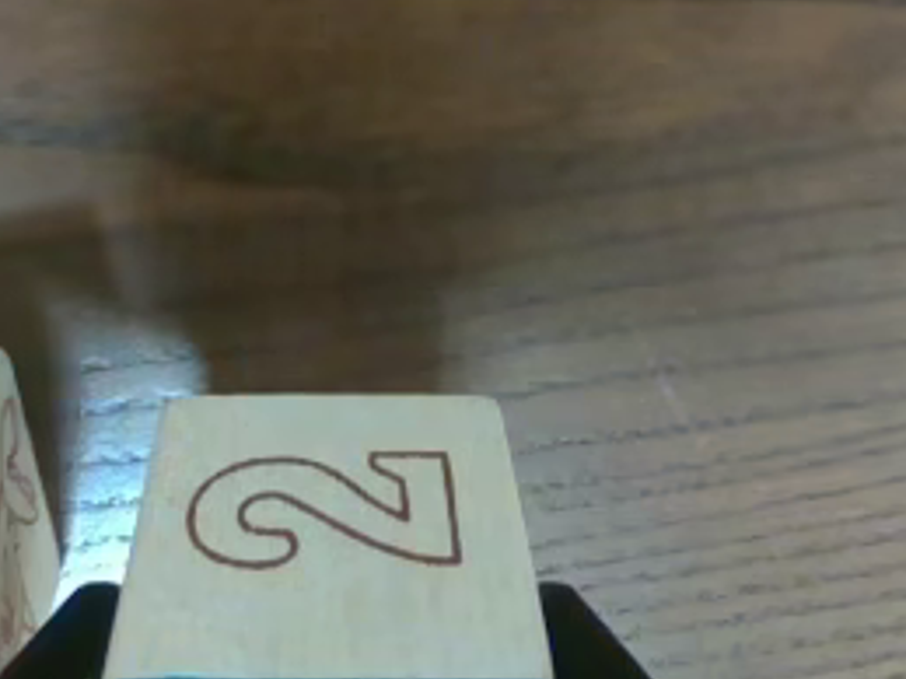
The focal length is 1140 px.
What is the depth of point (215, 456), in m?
0.09
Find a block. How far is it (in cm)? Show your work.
Pixel: (330, 663)
Endpoints: (113, 635), (543, 635)
Span in pixels = 543 - 113 = 430 px
True span ≈ 2.9 cm
Depth = focal length · true span / span in pixels = 1140 · 2.9 / 430 = 7.7 cm
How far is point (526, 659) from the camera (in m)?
0.07
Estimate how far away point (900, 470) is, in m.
0.13
